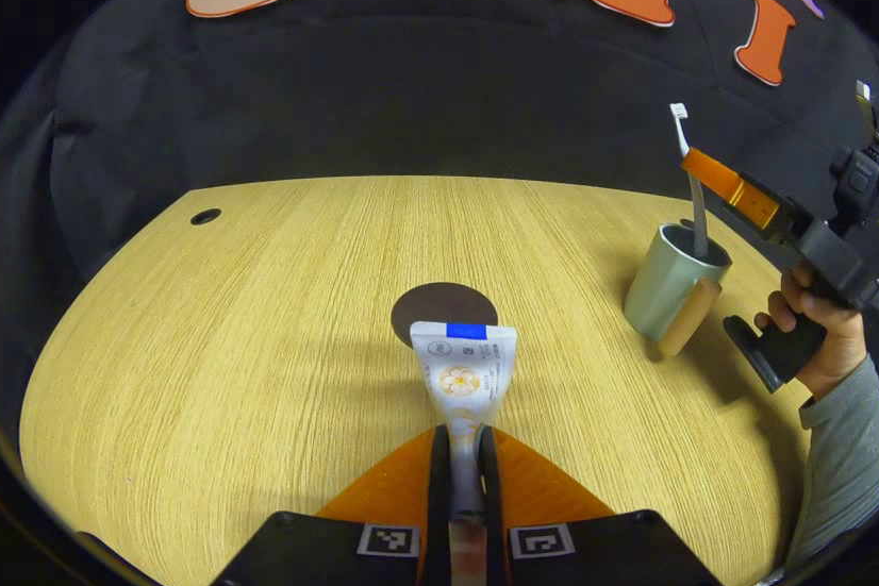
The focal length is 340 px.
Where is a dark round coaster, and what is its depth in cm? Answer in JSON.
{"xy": [442, 301], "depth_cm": 32.8}
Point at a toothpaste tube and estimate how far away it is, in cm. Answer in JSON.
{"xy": [465, 352], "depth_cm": 13.9}
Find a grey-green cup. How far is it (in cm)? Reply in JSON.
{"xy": [673, 269], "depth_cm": 26.5}
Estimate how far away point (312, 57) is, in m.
0.355
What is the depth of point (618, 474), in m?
0.189
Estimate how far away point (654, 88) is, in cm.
43.8
